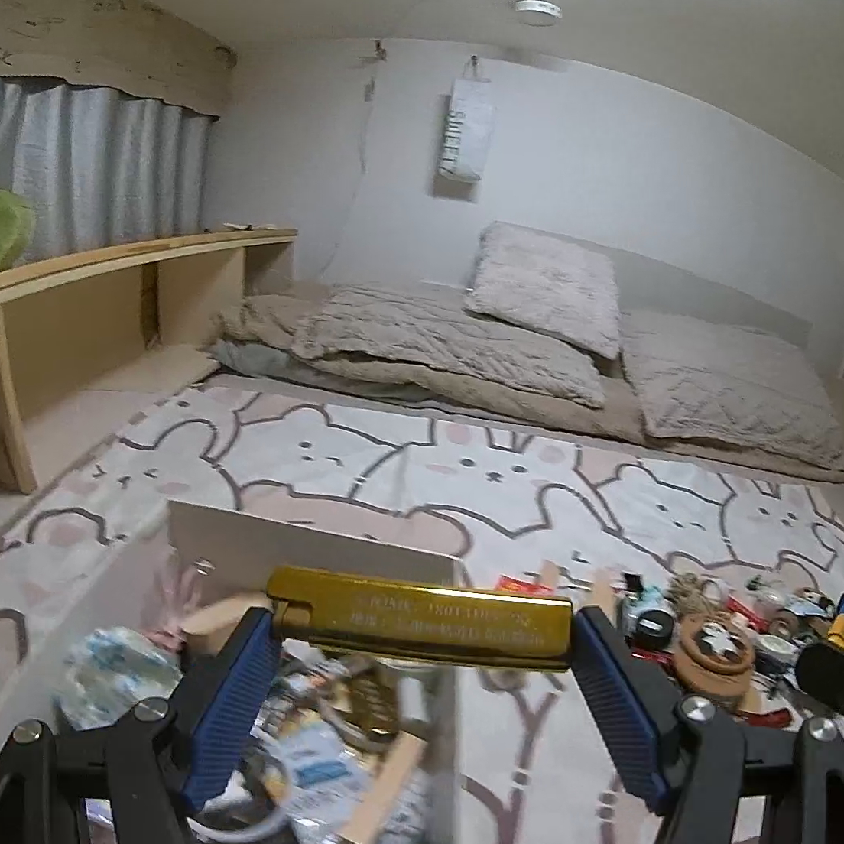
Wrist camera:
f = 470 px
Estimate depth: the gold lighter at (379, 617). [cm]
Roughly 11.1 centimeters.

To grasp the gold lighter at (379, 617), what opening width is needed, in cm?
About 1.9 centimeters across.

